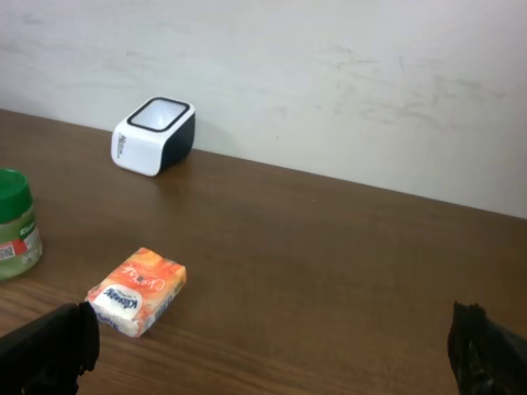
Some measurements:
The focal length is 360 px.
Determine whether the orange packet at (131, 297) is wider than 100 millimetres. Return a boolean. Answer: false
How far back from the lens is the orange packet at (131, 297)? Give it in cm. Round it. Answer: 29 centimetres
